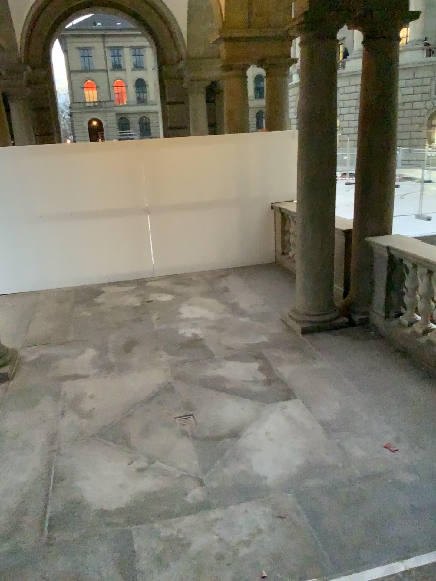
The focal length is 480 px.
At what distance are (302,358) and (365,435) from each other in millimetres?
1307

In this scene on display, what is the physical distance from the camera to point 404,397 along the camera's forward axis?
155 inches

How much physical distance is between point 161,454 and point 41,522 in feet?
2.91

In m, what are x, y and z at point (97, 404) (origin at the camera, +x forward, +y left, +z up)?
(4.12, 1.02, -1.03)

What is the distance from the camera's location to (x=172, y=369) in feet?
15.3

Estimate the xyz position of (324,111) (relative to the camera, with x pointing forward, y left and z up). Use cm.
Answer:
(475, -106, 171)

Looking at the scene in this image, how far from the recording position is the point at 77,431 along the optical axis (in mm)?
3746

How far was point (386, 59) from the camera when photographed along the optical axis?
4.73 meters

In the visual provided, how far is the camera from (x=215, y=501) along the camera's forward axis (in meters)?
2.95

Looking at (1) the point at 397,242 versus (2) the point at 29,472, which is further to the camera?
(1) the point at 397,242

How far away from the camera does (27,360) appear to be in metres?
4.96

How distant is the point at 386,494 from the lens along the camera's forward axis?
293 cm

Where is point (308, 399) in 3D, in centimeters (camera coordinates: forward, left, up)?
(400, -76, -96)

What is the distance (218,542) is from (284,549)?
360mm

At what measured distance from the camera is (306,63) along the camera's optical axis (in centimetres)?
468

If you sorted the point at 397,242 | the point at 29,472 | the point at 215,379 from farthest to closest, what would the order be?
the point at 397,242, the point at 215,379, the point at 29,472

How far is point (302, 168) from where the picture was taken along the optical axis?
494 cm

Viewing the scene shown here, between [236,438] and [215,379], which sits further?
[215,379]

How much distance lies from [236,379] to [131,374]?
3.31ft

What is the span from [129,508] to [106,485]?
277 millimetres

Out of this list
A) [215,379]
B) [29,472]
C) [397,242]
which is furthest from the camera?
[397,242]

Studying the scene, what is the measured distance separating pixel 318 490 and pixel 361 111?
371cm
